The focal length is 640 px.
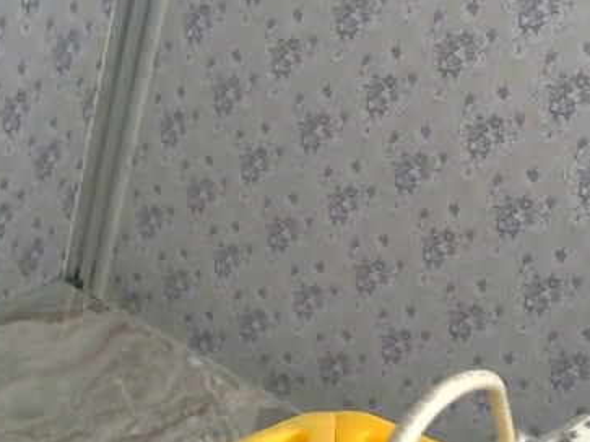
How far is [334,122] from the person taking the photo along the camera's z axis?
69.3 cm

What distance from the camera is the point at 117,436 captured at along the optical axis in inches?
24.30

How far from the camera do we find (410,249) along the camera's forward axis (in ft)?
2.270

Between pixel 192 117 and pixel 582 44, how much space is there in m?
0.434

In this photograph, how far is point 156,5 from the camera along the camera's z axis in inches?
28.93

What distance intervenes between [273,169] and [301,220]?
6.6 cm

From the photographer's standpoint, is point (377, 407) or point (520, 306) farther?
point (377, 407)

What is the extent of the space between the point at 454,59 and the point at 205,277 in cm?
40.3

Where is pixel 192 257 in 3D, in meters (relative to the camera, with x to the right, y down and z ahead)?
(-0.129, 0.046, 0.815)

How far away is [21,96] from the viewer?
0.664 metres

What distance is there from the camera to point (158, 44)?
75.7 cm

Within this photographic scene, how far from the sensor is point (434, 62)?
63.3 cm

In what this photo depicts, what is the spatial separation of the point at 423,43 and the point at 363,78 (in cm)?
7.3

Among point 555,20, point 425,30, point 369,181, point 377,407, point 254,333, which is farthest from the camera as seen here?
point 254,333

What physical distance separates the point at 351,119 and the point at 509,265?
0.226 meters

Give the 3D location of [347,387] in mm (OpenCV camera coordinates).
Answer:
(63, 199, 766)

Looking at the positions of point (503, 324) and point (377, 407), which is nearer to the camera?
point (503, 324)

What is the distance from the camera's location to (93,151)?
794 millimetres

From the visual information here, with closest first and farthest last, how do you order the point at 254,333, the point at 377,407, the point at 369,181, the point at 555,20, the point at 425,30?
1. the point at 555,20
2. the point at 425,30
3. the point at 369,181
4. the point at 377,407
5. the point at 254,333

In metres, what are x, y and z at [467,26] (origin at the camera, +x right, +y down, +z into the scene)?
(0.169, -0.190, 0.612)

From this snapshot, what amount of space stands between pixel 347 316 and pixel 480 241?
0.181 meters

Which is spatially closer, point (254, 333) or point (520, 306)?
point (520, 306)

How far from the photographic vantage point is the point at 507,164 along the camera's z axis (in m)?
0.627
